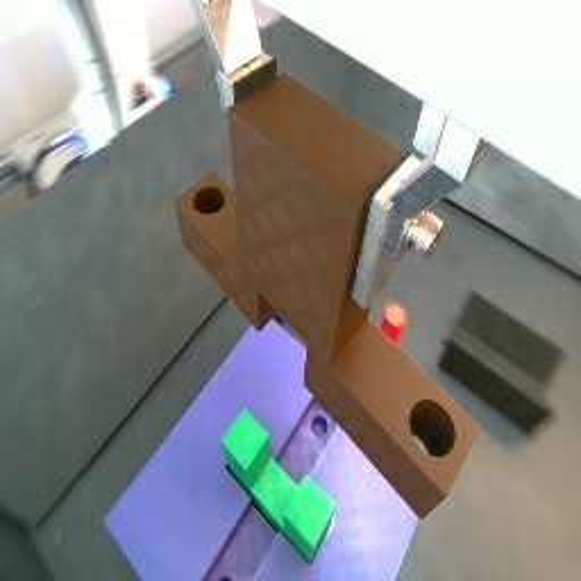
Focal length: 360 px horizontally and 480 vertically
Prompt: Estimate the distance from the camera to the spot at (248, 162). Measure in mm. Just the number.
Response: 142

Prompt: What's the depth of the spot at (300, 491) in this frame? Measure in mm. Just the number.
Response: 287

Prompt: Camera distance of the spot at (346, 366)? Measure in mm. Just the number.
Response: 169

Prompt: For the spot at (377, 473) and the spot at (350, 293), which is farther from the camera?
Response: spot at (377, 473)

